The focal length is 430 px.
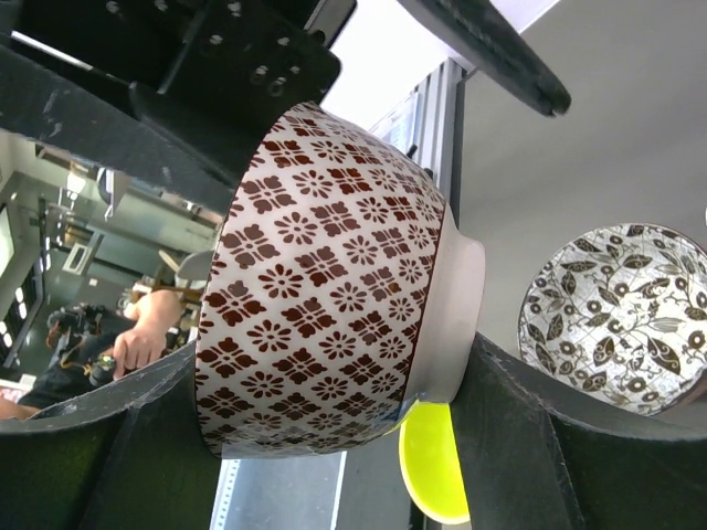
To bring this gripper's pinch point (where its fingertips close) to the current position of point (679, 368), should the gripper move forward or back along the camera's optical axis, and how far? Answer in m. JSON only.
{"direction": "forward", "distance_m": 0.098}

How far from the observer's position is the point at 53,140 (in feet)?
0.36

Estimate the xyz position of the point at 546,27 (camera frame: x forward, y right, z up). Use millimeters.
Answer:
(490, 221, 277)

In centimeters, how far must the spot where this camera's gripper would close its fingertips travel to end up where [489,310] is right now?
28.3

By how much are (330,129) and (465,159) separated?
442mm

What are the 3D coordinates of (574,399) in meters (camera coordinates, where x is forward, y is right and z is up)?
(0.088, 0.045, -0.027)

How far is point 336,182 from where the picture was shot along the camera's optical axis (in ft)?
0.35

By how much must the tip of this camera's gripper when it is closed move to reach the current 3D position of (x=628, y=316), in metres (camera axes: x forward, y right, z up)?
(0.132, 0.184, -0.011)

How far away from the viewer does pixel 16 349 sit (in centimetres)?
440.0

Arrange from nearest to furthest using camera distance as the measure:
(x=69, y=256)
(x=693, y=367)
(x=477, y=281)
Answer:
(x=477, y=281) < (x=693, y=367) < (x=69, y=256)

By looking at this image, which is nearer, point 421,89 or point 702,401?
point 702,401

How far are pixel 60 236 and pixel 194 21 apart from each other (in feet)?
19.12

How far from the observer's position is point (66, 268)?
15.856 ft

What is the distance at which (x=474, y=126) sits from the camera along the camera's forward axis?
0.54m

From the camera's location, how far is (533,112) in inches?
17.81

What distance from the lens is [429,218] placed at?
115 mm

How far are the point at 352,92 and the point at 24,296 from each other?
17.124ft

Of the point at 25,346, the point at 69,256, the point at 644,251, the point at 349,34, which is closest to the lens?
the point at 644,251

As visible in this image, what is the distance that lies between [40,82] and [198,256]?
2.73m

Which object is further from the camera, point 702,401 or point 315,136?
point 702,401

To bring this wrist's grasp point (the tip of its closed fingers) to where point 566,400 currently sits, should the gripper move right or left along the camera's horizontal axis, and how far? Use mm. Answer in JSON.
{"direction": "right", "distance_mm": 47}

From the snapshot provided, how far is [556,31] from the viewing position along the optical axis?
1.544ft

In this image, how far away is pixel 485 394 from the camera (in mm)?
108

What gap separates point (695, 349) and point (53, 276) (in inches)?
224.86

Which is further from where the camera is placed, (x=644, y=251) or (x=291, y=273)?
(x=644, y=251)

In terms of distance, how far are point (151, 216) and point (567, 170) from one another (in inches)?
232.65

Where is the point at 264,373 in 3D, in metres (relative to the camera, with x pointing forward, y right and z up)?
(0.097, -0.020, -0.024)
